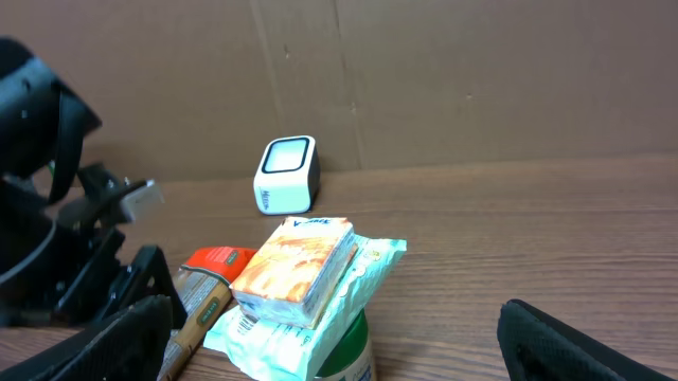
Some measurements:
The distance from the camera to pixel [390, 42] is 53.5 centimetres.
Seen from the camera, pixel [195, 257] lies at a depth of 40.2 centimetres.
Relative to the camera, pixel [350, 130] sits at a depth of 62.3 centimetres.
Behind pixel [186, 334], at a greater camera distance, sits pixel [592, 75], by 16.4 centimetres.
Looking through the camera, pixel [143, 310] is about 8.3 centimetres away.
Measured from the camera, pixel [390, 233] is 44.3 centimetres away.
